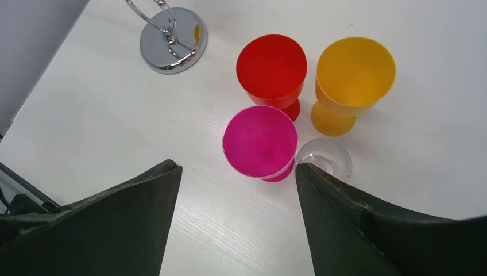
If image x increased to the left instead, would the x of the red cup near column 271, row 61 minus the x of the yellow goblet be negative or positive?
positive
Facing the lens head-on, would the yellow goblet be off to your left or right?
left
